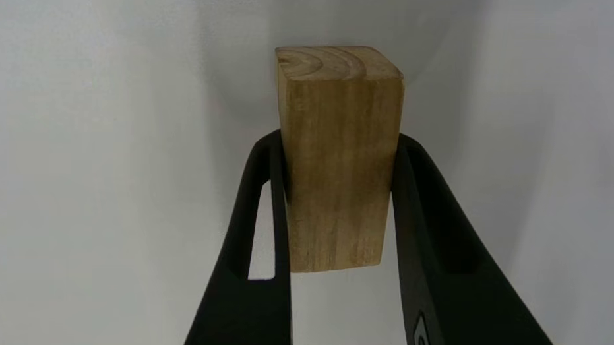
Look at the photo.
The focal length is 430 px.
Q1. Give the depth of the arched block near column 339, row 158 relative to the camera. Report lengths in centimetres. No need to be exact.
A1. About 10 centimetres

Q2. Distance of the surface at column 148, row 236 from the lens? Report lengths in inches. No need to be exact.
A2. About 6 inches

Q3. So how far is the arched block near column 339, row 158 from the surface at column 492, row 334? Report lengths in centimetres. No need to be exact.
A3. About 5 centimetres

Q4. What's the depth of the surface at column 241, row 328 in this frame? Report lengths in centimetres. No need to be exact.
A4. About 7 centimetres

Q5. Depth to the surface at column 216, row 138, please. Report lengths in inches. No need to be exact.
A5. About 6 inches

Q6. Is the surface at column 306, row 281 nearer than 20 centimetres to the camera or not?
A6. Yes

